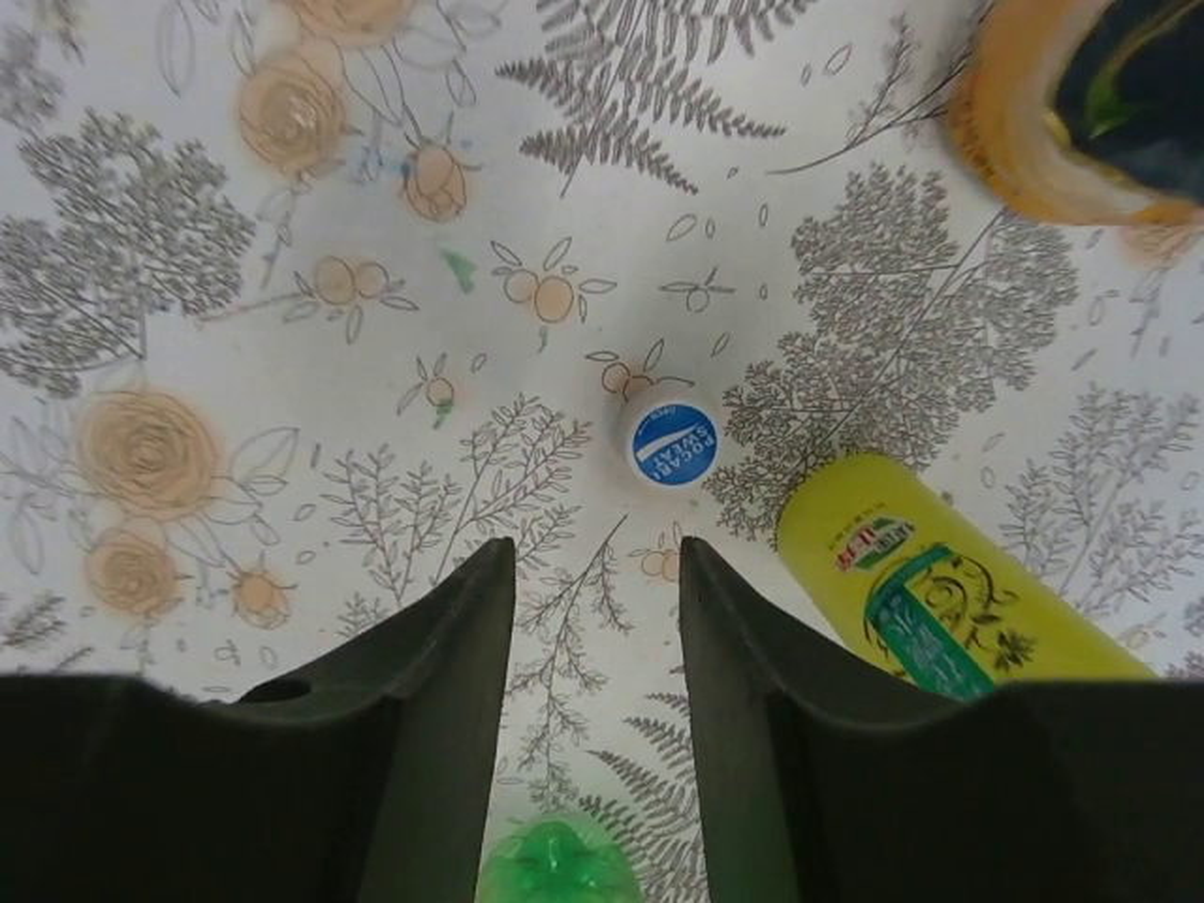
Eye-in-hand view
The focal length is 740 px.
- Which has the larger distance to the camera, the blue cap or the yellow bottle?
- The blue cap.
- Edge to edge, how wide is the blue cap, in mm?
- 25mm.
